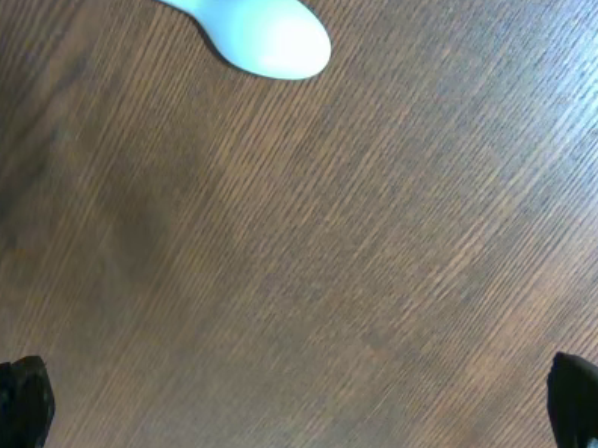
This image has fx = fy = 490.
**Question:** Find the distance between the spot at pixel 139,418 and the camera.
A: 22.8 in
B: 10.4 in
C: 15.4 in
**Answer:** B

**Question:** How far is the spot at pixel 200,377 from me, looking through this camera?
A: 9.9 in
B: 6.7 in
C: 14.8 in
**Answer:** A

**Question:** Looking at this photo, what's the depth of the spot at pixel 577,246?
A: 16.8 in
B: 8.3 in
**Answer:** B

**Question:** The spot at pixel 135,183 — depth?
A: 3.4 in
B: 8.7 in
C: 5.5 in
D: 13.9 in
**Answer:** B

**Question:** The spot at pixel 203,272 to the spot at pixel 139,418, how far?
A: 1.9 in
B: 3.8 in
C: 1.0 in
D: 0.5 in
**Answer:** B

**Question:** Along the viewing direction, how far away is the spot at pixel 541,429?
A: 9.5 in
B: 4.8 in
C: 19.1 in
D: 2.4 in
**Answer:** A

